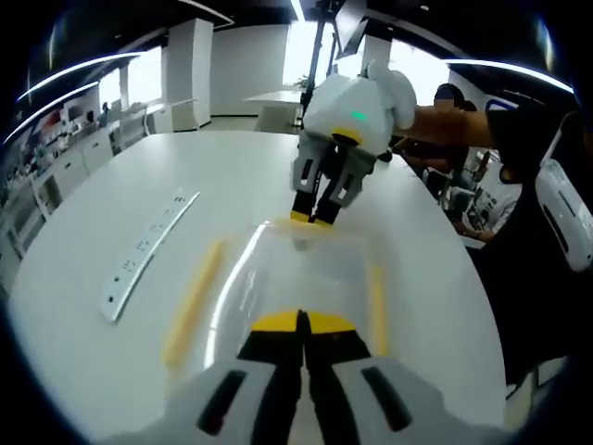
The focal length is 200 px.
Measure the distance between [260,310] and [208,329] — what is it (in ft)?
0.210

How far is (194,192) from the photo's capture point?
355mm

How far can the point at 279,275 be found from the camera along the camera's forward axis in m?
0.239

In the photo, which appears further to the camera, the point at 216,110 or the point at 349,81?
the point at 216,110

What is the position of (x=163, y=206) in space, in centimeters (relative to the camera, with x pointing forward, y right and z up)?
(31.3, -26.6, 3.0)

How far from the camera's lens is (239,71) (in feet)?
11.227

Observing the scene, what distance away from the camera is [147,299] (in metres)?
0.176

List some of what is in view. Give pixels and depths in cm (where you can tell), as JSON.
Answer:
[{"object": "flat white power strip", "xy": [149, 250], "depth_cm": 23.1}, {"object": "round white bench", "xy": [92, 362]}]

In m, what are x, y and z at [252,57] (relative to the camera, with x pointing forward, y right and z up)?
(3.206, -1.095, 3.788)

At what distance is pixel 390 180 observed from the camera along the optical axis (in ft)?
1.620

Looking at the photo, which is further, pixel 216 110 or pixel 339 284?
pixel 216 110

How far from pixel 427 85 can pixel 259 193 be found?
17.410ft

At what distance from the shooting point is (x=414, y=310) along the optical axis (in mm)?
209

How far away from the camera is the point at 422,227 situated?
1.139ft

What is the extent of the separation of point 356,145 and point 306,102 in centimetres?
82.9

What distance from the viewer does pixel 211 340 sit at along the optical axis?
0.162m

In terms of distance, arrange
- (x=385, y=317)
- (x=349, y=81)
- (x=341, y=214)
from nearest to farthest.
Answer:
(x=349, y=81)
(x=385, y=317)
(x=341, y=214)

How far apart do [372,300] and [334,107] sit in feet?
0.712
